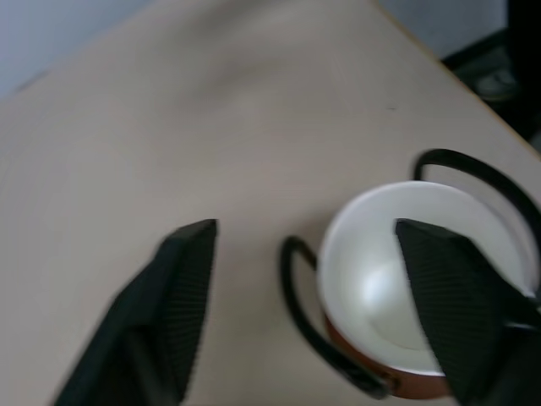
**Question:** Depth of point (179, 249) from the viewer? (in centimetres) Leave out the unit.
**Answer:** 7.6

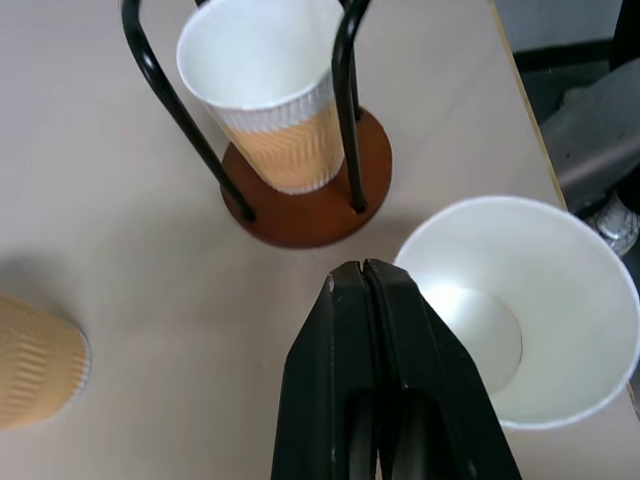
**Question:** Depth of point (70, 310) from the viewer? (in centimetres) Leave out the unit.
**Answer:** 24.1

